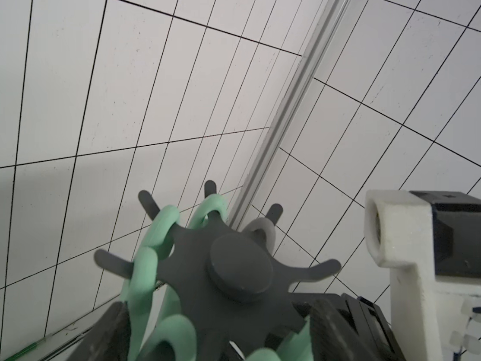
How far forward until the jaws are level with the kitchen utensil rack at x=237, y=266 in meters? Number only.

0.024

sideways offset the kitchen utensil rack vs gripper
(Unit: meters) Number only. Positive means right.

0.010

